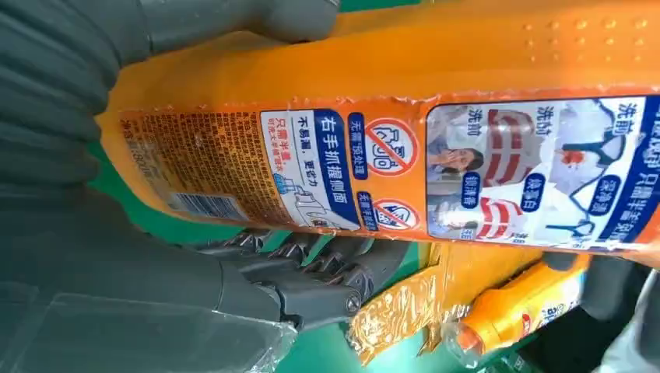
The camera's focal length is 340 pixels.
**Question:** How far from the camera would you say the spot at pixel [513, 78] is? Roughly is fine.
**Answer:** 84mm from the camera.

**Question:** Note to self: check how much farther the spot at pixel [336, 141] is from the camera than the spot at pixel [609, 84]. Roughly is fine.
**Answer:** I'd say 25mm.

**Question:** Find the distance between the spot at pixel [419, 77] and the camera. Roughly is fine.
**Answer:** 91mm.

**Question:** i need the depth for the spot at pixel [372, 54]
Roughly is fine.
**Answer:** I'd estimate 97mm.

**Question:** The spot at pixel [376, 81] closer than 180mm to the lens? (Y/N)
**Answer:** Y

